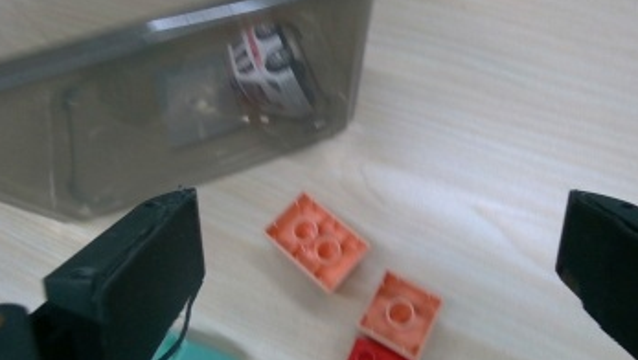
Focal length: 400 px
From this vantage point, how far off is the point at (46, 11) (centimeters)? -> About 32.7 cm.
From this vantage point, how far off is the smaller orange brick at (401, 311) (centimeters)? -> About 18.8 cm.
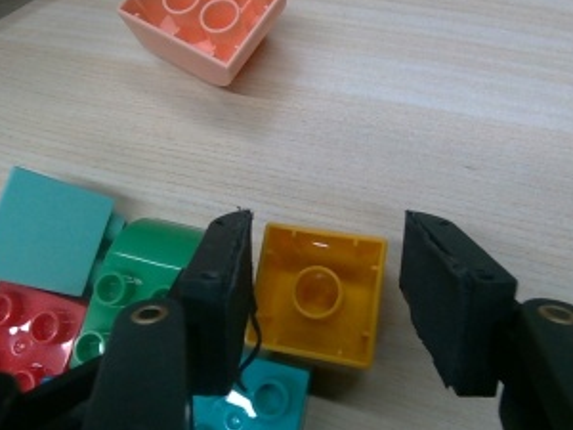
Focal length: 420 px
From this vantage point, how far off is the red block at (25, 325) (centimeters)? -> About 11.9 cm.
From this vantage point, how far off is the table at (507, 102) (centimeters)? -> About 13.3 cm.
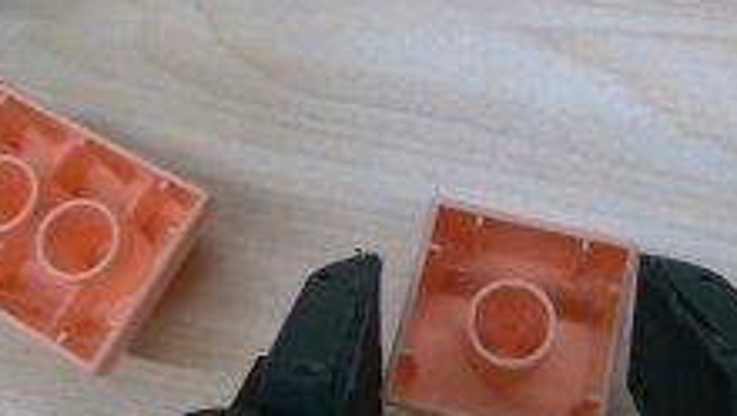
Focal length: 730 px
From this vantage point, how far off is the small square orange brick at (507, 320) (centimeters)? -> About 9.9 cm.
From this vantage point, how far off is the point at (25, 303) (centimeters)? -> About 12.1 cm.
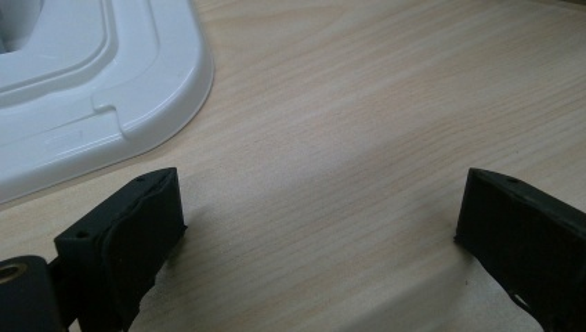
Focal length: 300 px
From this vantage point, how far off is the white lid at (126, 83) (centimeters)? -> About 11.1 cm.
From this vantage point, how far off is the point at (75, 133) (centimeters)? -> About 10.5 cm.
